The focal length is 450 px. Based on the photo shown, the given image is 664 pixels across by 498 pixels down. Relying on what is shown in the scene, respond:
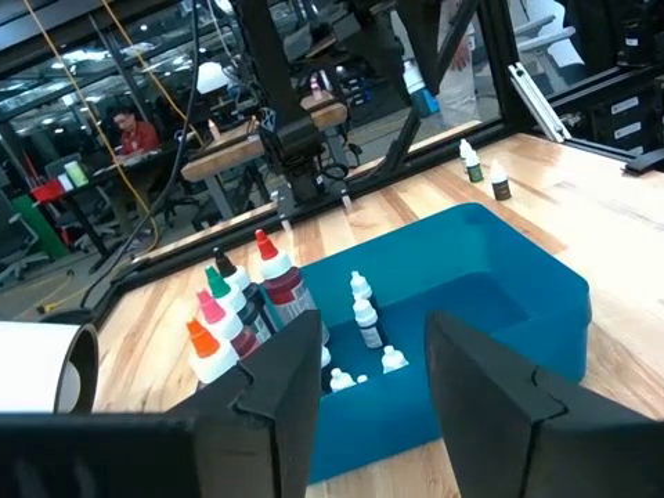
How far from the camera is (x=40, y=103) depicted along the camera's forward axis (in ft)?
10.96

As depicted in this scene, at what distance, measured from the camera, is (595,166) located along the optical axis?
20.91 inches

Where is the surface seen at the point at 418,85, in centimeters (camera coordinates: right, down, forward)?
(7.1, -13.5, 36.9)

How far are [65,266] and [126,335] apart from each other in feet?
11.31

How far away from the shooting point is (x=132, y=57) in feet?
10.89

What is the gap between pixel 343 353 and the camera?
1.298 ft

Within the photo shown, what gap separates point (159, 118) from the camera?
11.400 feet

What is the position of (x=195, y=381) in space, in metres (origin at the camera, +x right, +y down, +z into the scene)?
(-0.135, 0.132, 0.445)

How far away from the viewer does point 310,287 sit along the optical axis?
0.43 metres

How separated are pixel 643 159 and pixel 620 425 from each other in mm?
543

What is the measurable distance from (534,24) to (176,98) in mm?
2555

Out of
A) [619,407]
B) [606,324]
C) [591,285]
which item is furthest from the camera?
[591,285]

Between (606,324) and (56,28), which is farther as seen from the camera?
(56,28)

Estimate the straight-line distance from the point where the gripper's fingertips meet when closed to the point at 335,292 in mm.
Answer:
322

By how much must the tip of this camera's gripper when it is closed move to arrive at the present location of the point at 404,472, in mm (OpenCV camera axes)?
(34, 117, 163)

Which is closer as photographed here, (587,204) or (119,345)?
(587,204)

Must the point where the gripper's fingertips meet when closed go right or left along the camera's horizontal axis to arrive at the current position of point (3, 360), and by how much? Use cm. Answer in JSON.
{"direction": "left", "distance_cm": 23.9}

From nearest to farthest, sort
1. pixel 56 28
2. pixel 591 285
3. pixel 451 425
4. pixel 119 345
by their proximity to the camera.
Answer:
pixel 451 425 → pixel 591 285 → pixel 119 345 → pixel 56 28

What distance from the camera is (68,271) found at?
3.38 meters

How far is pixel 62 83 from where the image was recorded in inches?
130.97

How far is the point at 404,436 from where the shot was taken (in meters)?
0.28

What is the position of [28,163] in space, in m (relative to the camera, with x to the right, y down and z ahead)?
(-2.335, -0.654, 3.441)

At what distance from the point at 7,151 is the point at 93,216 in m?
0.78

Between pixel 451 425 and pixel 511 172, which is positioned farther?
pixel 511 172

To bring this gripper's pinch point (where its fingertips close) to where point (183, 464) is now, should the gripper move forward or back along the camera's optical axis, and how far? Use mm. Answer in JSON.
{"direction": "back", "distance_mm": 74}

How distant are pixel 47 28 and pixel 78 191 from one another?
113.2 centimetres

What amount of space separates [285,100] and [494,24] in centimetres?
34.7
